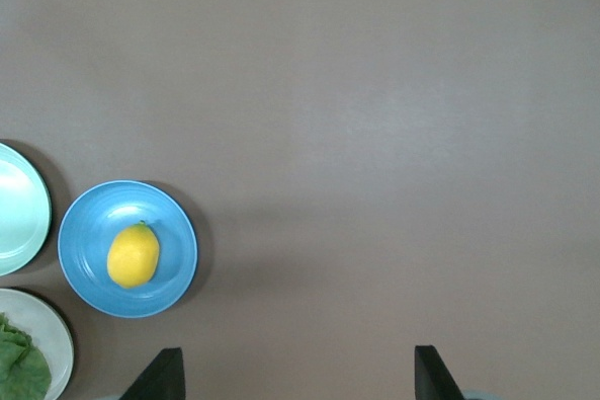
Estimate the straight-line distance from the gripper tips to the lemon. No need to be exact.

About 42 centimeters from the lemon.

